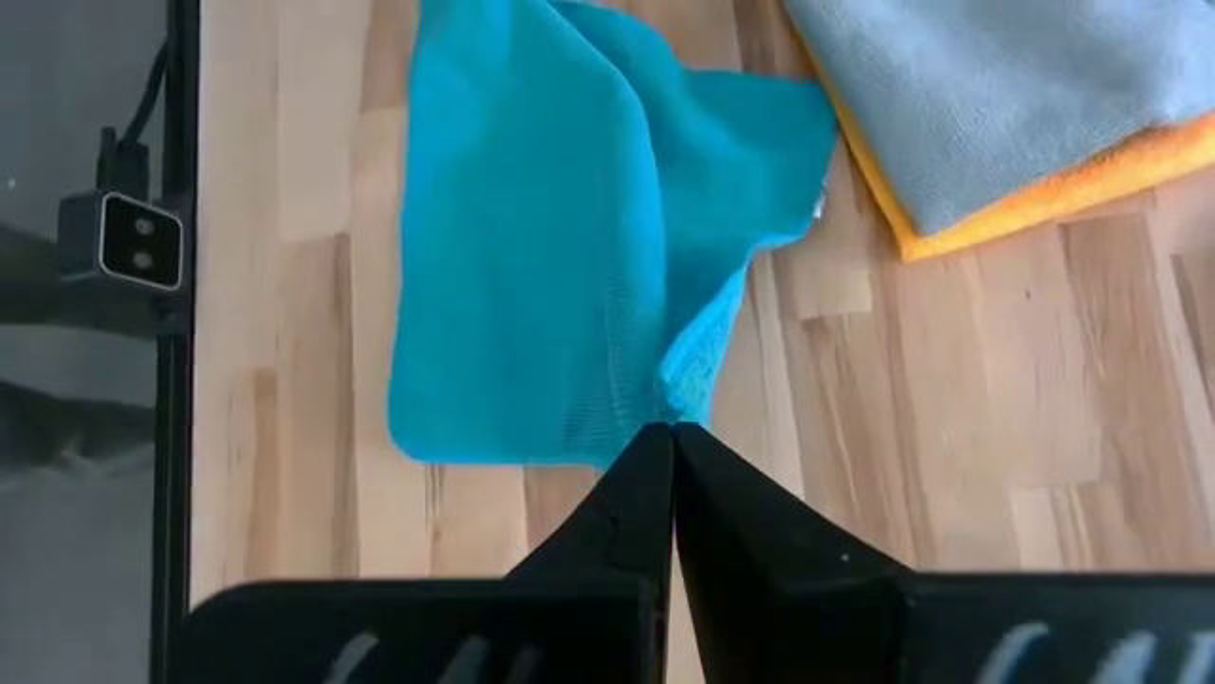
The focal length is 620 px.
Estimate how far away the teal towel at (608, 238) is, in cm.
31.8
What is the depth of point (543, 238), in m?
0.302
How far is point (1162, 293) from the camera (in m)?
0.272
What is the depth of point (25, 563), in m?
0.333
